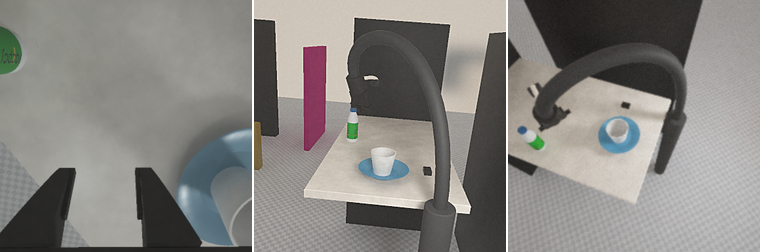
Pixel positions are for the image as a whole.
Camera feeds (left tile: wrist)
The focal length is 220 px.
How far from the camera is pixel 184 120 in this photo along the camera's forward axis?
0.289 meters

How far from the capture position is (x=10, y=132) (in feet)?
0.912

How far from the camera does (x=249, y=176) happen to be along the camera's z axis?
26.9 centimetres

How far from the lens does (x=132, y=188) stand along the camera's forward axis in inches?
12.28

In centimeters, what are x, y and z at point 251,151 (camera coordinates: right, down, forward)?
(17.3, 3.6, 30.3)

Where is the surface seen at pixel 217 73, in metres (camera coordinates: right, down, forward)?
(0.114, -0.064, 0.275)

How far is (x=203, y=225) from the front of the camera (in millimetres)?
319

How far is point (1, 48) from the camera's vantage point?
195mm

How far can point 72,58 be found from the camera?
25.9cm

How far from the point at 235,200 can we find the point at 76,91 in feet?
0.731

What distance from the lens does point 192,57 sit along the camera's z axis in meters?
0.267
